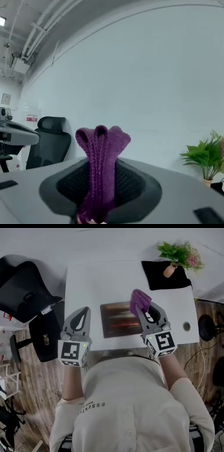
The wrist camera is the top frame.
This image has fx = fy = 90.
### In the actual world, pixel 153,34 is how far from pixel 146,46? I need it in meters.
Roughly 0.14 m.

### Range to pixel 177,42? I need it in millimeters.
It's roughly 439 mm from the lens.

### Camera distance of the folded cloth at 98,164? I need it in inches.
The depth is 3 in.

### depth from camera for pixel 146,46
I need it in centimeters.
I'd estimate 54 cm.

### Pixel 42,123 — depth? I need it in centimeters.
The depth is 80 cm.

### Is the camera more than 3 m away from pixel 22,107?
no

